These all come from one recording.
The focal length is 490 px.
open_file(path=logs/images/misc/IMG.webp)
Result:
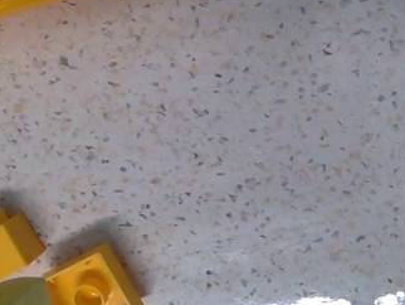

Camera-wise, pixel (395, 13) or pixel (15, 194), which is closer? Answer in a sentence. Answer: Pixel (395, 13) sits closer.
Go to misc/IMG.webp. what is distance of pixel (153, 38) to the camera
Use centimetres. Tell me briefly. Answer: About 18.3 cm.
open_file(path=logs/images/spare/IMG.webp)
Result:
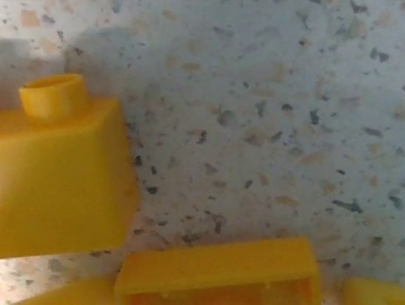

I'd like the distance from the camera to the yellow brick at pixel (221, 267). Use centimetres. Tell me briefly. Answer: 8.0 cm from the camera.
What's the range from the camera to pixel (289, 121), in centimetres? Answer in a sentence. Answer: Its depth is about 8.1 cm.
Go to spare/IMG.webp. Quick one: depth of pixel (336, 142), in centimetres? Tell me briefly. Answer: Somewhere near 8.2 cm.
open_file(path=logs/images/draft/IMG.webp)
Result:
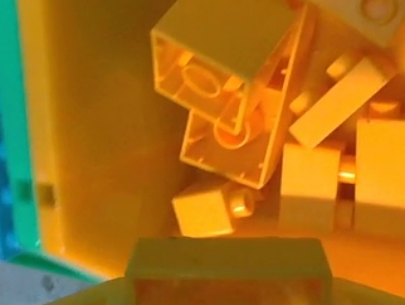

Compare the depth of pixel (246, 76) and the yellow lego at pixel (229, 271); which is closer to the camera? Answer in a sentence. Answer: The yellow lego at pixel (229, 271) is nearer.
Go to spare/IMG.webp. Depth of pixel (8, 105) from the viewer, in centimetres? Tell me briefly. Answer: Around 8.2 cm.
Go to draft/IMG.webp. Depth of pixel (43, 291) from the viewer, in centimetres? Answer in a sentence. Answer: The depth is 26.8 cm.
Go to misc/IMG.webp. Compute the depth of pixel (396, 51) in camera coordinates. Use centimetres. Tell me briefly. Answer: 17.1 cm, roughly.
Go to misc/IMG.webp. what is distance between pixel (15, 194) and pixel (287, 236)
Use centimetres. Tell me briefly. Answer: ~11.1 cm
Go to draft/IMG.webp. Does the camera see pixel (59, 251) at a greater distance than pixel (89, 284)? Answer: no
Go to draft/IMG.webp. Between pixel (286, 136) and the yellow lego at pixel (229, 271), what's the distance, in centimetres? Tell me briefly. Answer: Roughly 8.9 cm in a straight line.
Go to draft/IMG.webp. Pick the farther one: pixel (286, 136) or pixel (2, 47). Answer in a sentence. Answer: I'd go with pixel (286, 136).
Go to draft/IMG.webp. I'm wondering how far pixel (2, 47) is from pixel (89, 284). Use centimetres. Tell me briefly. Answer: Roughly 15.4 cm.
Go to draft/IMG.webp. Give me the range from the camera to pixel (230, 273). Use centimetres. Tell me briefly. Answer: About 8.3 cm from the camera.
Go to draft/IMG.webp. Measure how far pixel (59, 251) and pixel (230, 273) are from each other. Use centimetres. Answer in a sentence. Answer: My estimate is 7.2 cm.
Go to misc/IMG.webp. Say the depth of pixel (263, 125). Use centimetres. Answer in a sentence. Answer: I'd say 18.4 cm.
